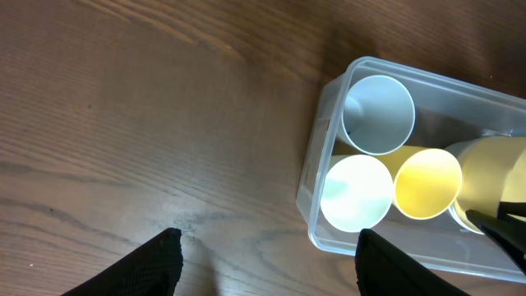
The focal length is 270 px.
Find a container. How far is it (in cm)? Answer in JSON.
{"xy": [466, 112], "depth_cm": 32.9}
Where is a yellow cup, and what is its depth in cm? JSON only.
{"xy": [424, 168], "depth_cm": 28.2}
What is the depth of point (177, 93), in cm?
31.3
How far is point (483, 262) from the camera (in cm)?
31.1
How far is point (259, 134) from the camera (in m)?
0.333
